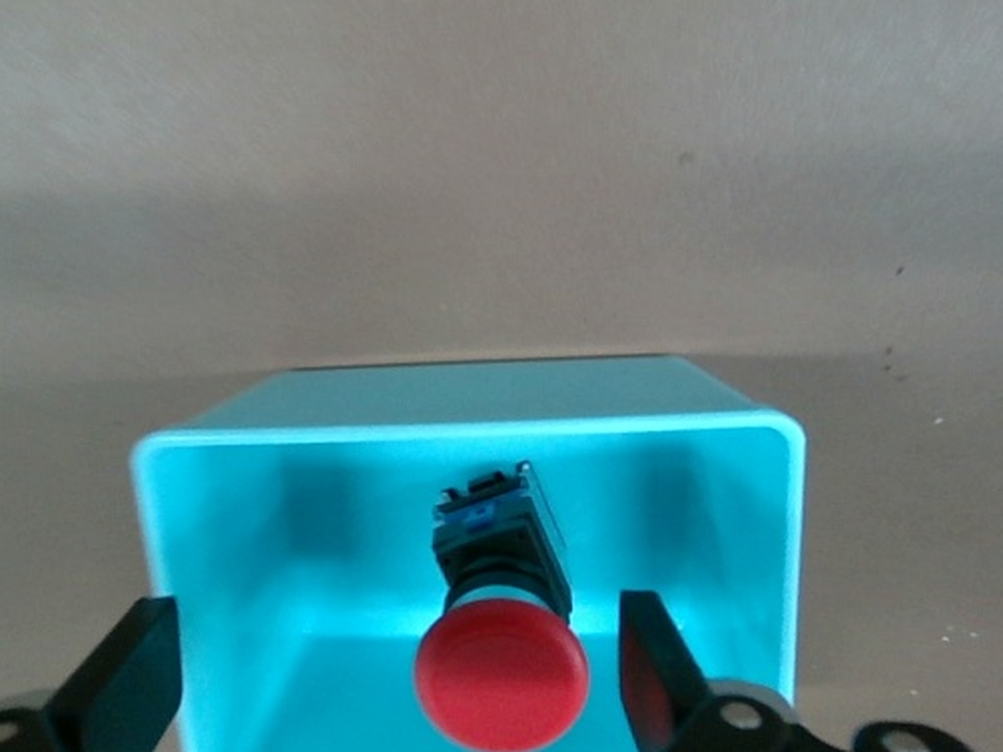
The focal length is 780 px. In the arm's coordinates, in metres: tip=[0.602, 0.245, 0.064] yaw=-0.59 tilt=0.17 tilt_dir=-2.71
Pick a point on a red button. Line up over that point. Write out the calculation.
Red button: pixel (497, 671)
Spot straight below the gripper: (438, 469)
Gap right in the image ~ 0.021 m
Gap up in the image ~ -0.011 m
Image right, in the arm's axes = (cos(yaw), sin(yaw)) = (cos(-0.59), sin(-0.59)) = (0.831, -0.556)
Image up, in the arm's axes = (-sin(yaw), cos(yaw)) = (0.556, 0.831)
Move = gap right * image right + gap up * image up = 0.021 * (0.831, -0.556) + (-0.011) * (0.556, 0.831) = (0.011, -0.021) m
Goal = tip + move = (0.602, 0.245) + (0.011, -0.021) = (0.613, 0.224) m
Distance to move = sqrt(0.011**2 + (-0.021)**2) = 0.024 m
Lined up to begin with (within 0.02 m)? 0.024 >= 0.02, so no
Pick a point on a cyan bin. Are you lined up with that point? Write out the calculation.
Cyan bin: pixel (770, 491)
Spot straight below the gripper: (438, 469)
Gap right in the image ~ 0.079 m
Gap up in the image ~ 0.022 m, ignoring height (the point only appears below the landing spot because of the viewpoint)
Image right, in the arm's axes = (cos(yaw), sin(yaw)) = (cos(-0.59), sin(-0.59)) = (0.831, -0.556)
Image up, in the arm's axes = (-sin(yaw), cos(yaw)) = (0.556, 0.831)
Move = gap right * image right + gap up * image up = 0.079 * (0.831, -0.556) + 0.022 * (0.556, 0.831) = (0.078, -0.026) m
Goal = tip + move = (0.602, 0.245) + (0.078, -0.026) = (0.680, 0.219) m
Distance to move = sqrt(0.078**2 + (-0.026)**2) = 0.082 m
Lined up (within 0.02 m)? 0.082 >= 0.02, so no
